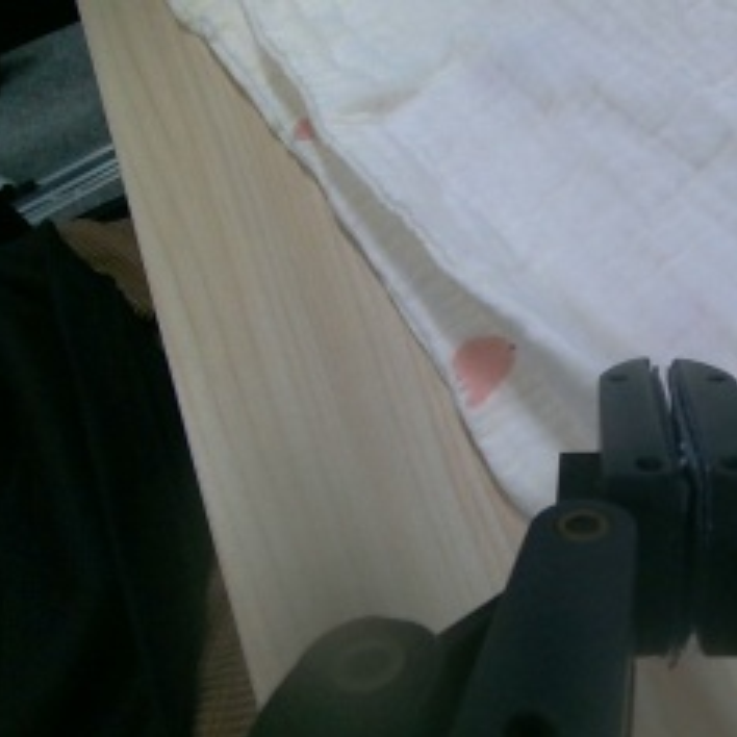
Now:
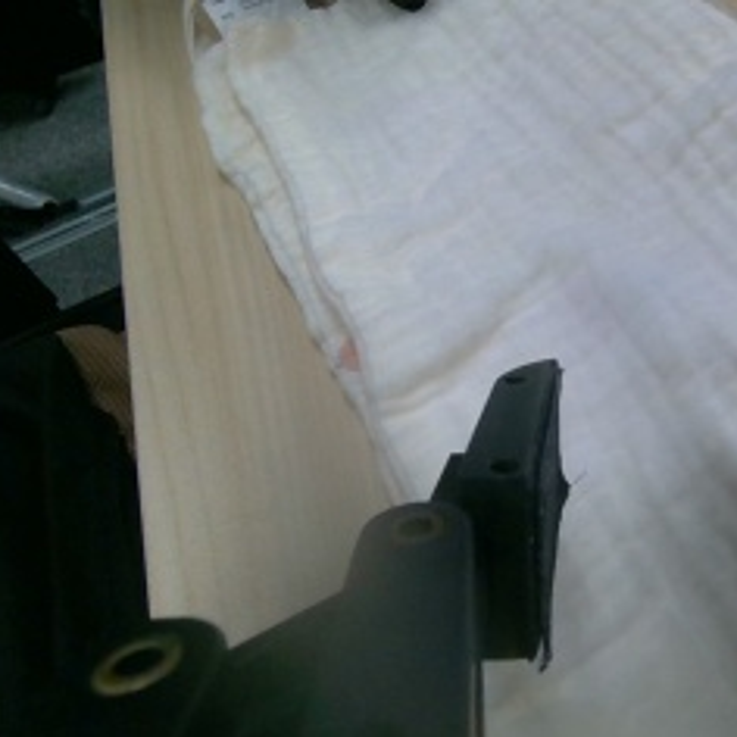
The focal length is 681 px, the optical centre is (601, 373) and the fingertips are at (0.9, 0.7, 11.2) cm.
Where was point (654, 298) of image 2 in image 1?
[535, 55]
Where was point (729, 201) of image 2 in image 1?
out of view
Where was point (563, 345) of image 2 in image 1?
[469, 101]
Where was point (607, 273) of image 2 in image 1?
[500, 44]
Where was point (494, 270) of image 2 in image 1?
[413, 55]
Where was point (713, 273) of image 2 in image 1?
[580, 35]
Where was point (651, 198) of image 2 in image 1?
out of view
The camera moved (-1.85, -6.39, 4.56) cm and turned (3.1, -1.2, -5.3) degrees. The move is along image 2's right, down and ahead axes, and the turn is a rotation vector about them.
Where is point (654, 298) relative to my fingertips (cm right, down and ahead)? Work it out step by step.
Match in image 1: (535, 55)
Lens distortion: small
Corrected for the turn = (535, 55) rotated by (-3.1, 1.2, 5.3) degrees = (578, 95)
Disparity in y = 95 - 298 = -203 px
Pixels from centre = 95 - 373 = -278 px
Depth = (focal length * move down - pixels from centre * move ahead) / disparity = (681 * (-6.39) - (-278) * 4.56) / (-203) = (-4351.59 - (-1267.68)) / (-203) = -3083.91 / (-203) = 15.2 cm
Right of the camera = (x - centre x) * depth / focal length = (654 - 601) * 15.2 / 681 = 1.2 cm
Down from the camera = (y - centre y) * depth / focal length = (298 - 373) * 15.2 / 681 = -1.7 cm
Offset = (right, down, depth) - fingertips = (1.2, -1.7, 15.2) - (0.9, 0.7, 11.2) = (0.3, -2.4, 4.0) cm
Between the fingers? no
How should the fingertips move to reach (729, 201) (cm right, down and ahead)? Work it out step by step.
Match in image 1: out of view, so can't triangulate
Depth by eye: about 16.3 cm
Right of the camera = (x - centre x) * depth / focal length = (729 - 601) * 16.3 / 681 = 3.1 cm
Down from the camera = (y - centre y) * depth / focal length = (201 - 373) * 16.3 / 681 = -4.1 cm
Offset = (right, down, depth) - fingertips = (3.1, -4.1, 16.3) - (0.9, 0.7, 11.2) = (2.2, -4.8, 5.1) cm
Between the fingers? no
